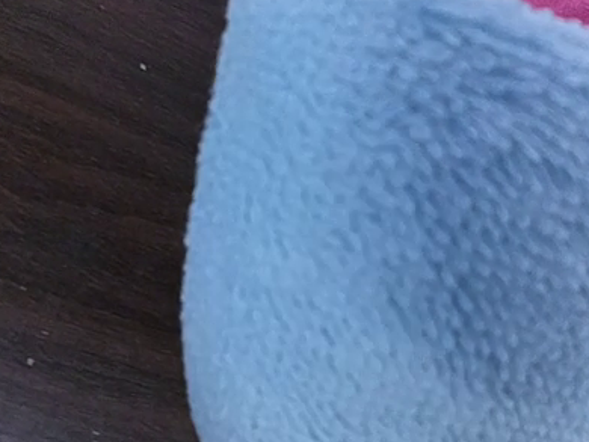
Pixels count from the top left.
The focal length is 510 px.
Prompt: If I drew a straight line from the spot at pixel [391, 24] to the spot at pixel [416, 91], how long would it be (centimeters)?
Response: 0.8 cm

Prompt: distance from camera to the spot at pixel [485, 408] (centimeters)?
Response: I'd estimate 5.1 cm.

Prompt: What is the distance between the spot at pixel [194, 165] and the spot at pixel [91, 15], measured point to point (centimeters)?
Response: Around 7.6 cm.

